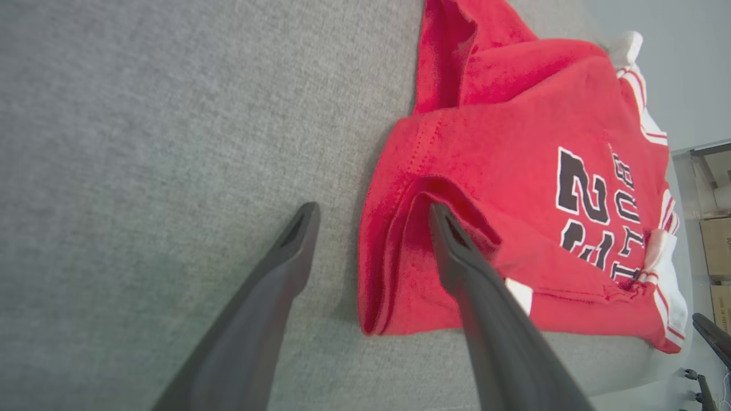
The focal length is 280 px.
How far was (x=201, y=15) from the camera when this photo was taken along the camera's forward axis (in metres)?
0.084

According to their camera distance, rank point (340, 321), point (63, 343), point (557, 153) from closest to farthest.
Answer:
point (63, 343), point (340, 321), point (557, 153)

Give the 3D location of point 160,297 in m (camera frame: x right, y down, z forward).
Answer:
(-0.060, 0.029, 0.080)

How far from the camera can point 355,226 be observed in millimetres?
110

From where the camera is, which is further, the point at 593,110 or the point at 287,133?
the point at 593,110

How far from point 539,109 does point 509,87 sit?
1.9 cm

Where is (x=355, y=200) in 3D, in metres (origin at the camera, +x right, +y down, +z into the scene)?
(-0.004, 0.001, 0.109)

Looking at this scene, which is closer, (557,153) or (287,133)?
(287,133)

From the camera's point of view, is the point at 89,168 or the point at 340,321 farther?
the point at 340,321

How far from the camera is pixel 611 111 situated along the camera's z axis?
0.197 metres

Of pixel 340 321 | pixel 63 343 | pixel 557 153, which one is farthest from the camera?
pixel 557 153

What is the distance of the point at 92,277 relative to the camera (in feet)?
0.236

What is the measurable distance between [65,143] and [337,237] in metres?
0.082

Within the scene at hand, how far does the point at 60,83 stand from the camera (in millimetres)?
67

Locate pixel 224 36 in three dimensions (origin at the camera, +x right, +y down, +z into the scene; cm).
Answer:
(-4.5, -5.1, 8.7)

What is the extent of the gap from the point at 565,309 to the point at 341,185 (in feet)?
0.537

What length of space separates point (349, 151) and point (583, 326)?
7.69 inches

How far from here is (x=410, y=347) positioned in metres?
0.125

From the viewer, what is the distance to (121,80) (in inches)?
2.91

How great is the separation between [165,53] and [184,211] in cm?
4.6

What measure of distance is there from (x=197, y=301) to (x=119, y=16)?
0.085 metres

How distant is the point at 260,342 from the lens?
0.206ft

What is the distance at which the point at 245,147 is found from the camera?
90 millimetres
